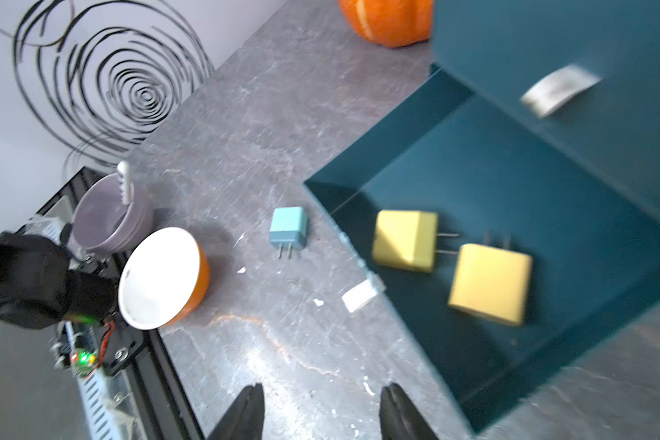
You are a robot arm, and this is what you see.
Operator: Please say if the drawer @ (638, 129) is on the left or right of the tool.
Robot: Right for the drawer @ (638, 129).
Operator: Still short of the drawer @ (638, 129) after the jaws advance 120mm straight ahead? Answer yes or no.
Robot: No.
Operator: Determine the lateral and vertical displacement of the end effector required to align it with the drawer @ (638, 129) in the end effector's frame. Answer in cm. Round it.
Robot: Go 13cm right and 8cm up.
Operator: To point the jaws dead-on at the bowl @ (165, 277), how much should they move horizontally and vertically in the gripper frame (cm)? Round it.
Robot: It's 21cm left and 12cm down.
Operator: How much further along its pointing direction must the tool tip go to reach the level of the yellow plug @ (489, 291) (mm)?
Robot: 85mm forward.
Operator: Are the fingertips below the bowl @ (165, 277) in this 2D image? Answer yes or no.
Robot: Yes.
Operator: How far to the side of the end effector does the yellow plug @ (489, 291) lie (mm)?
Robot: Close to 110mm right.
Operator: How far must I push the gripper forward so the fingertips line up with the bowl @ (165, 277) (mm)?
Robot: Close to 248mm.
